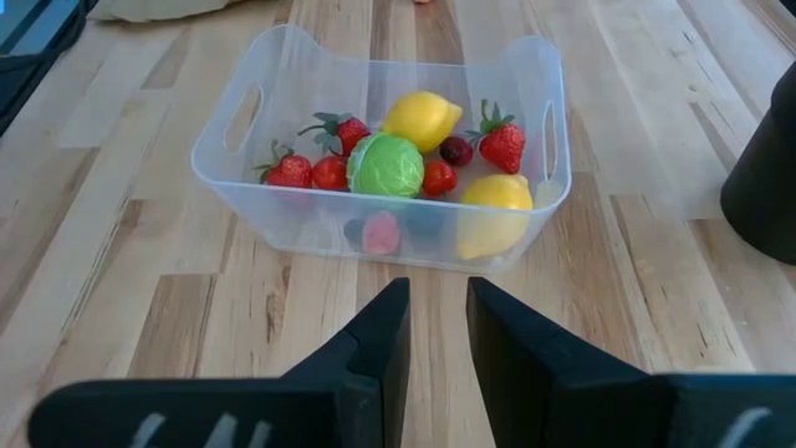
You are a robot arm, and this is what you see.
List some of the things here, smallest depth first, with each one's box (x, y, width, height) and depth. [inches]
1. yellow lemon: [458, 174, 76, 86]; 8.7 in
2. green toy cabbage: [347, 133, 77, 65]; 10.0 in
3. red cherry tomato: [423, 159, 35, 39]; 10.9 in
4. red strawberry: [255, 141, 57, 47]; 11.0 in
5. red cherry tomato: [312, 156, 35, 34]; 11.0 in
6. yellow lemon: [382, 91, 81, 62]; 11.1 in
7. red strawberry: [468, 100, 57, 74]; 11.1 in
8. red strawberry: [298, 112, 73, 45]; 11.8 in
9. clear plastic bin: [192, 25, 379, 248]; 12.0 in

